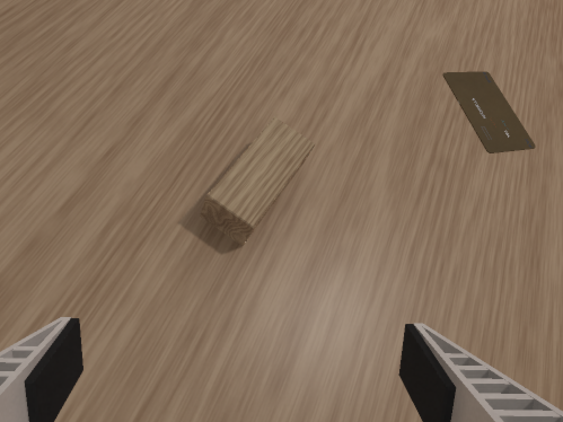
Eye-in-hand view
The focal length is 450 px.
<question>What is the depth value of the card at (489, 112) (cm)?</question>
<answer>It's roughly 39.5 cm from the lens.</answer>
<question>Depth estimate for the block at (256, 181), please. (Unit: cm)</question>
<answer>Approximately 25.8 cm.</answer>
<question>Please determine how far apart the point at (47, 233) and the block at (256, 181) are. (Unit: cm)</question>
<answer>~11.8 cm</answer>
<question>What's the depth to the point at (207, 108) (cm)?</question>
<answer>It's about 30.6 cm away.</answer>
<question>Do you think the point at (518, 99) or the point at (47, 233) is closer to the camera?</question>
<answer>The point at (47, 233) is nearer.</answer>
